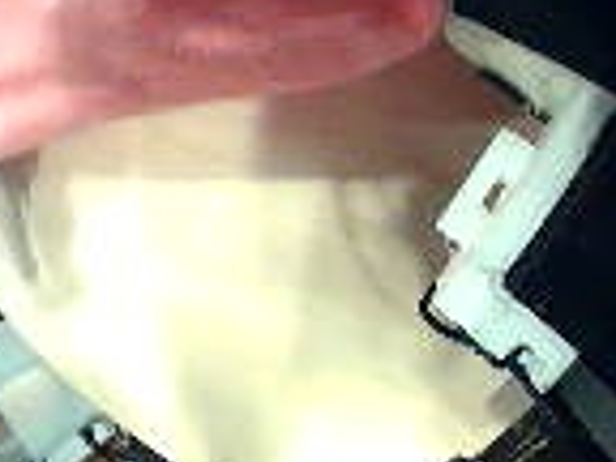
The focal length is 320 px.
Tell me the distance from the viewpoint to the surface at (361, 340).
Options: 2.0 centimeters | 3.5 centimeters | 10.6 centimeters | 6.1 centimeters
10.6 centimeters
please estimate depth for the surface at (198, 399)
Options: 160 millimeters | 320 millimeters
160 millimeters
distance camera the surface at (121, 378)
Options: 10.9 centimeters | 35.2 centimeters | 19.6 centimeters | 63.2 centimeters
19.6 centimeters
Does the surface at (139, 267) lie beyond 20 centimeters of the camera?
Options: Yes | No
No
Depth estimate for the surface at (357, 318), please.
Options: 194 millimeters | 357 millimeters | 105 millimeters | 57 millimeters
105 millimeters
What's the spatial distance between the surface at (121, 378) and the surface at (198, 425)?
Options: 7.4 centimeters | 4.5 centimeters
7.4 centimeters
